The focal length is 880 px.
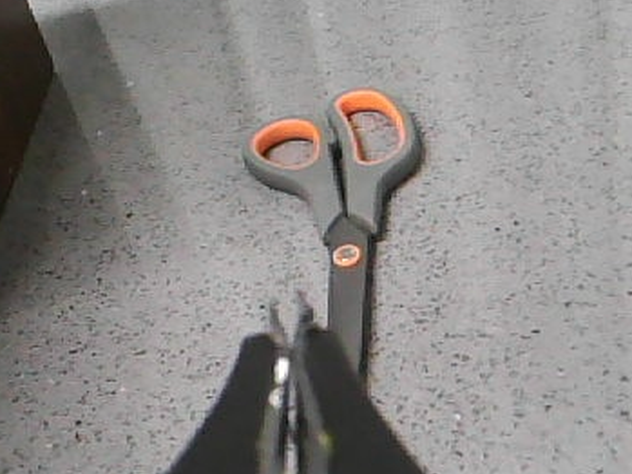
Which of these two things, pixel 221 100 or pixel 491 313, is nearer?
pixel 491 313

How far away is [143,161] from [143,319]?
113mm

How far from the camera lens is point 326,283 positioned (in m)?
0.334

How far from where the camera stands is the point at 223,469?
82mm

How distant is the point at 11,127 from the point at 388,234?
0.204 metres

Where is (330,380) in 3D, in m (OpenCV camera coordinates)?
(0.002, 0.015, 0.097)

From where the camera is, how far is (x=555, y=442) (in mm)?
263

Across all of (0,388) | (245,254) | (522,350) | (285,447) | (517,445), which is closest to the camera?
(285,447)

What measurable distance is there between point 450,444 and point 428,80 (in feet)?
0.706

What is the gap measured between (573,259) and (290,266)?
4.10 inches

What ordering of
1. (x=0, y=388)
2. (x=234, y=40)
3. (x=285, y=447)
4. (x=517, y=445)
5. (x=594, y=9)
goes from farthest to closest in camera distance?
(x=234, y=40)
(x=594, y=9)
(x=0, y=388)
(x=517, y=445)
(x=285, y=447)

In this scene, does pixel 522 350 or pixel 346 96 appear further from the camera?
pixel 346 96

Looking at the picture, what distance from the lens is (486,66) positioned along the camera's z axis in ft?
1.422

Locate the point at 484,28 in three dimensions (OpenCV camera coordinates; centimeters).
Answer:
(8.9, -11.1, 46.6)

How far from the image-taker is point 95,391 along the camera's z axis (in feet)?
1.034

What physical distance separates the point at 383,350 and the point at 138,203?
0.496ft

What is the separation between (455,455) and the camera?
26.6 centimetres

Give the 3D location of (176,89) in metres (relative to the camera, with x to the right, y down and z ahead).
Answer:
(-0.077, -0.081, 0.481)

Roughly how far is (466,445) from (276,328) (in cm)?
8.2

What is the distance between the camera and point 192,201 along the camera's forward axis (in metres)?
0.394

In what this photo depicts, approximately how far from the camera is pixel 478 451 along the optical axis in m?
0.266

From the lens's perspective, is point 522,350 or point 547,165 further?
point 547,165

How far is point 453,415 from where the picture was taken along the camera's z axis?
0.277 meters
